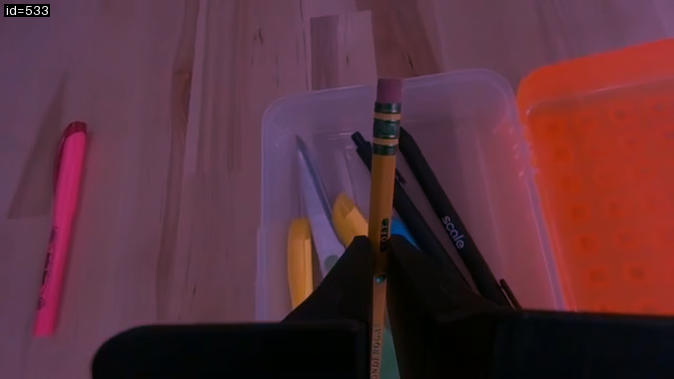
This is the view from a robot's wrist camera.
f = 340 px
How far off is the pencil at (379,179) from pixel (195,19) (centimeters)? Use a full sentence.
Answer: The vector from pixel (195,19) to the pencil at (379,179) has a length of 24.6 centimeters.
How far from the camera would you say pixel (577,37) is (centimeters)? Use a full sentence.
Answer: The range from the camera to pixel (577,37) is 21.5 centimeters.
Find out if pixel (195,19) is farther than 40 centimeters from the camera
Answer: Nope
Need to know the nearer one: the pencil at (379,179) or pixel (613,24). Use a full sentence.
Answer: Of the pencil at (379,179) and pixel (613,24), the lower depth value goes to the pencil at (379,179).
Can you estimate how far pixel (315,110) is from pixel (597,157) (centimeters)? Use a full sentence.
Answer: The real-world distance between pixel (597,157) and pixel (315,110) is approximately 16.5 centimeters.
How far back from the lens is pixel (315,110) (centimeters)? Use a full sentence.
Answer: The distance from the camera to pixel (315,110) is 22.0 centimeters.
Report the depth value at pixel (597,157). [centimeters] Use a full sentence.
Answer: Pixel (597,157) appears at a camera distance of 18.4 centimeters.
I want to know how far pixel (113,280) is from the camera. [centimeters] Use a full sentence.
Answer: Pixel (113,280) has a depth from the camera of 20.5 centimeters.
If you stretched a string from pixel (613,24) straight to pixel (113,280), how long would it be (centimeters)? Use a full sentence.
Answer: In the real scene, pixel (613,24) and pixel (113,280) are separated by 35.2 centimeters, point to point.
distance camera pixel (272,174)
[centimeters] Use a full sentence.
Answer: Pixel (272,174) appears at a camera distance of 19.7 centimeters.
